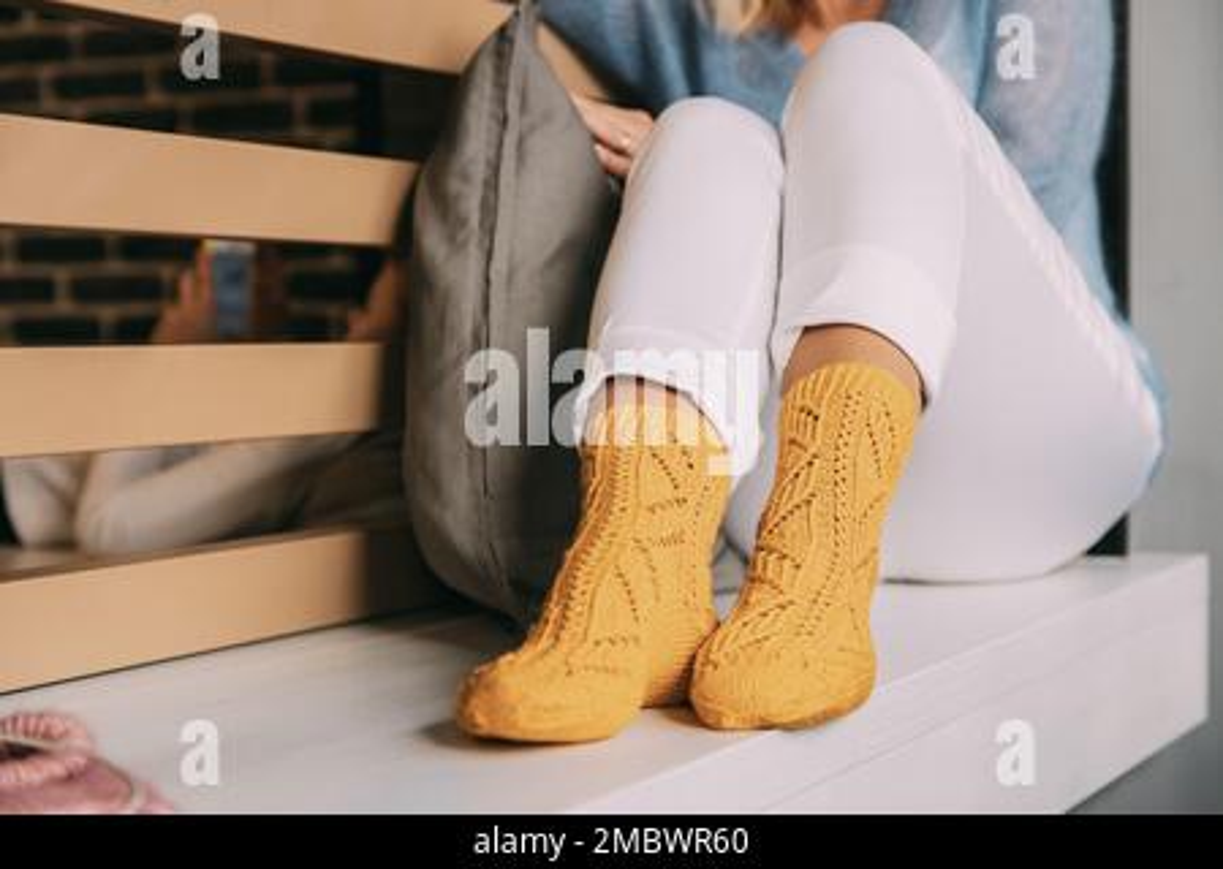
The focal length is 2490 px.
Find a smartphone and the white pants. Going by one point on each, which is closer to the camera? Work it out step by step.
Smartphone: at (232, 286), depth ≈ 306.7 cm
White pants: at (898, 275), depth ≈ 140.3 cm
Compare the depths: 140.3 < 306.7
Answer: white pants
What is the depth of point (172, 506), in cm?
183.3
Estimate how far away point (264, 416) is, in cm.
158.9
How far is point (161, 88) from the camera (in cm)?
319.5
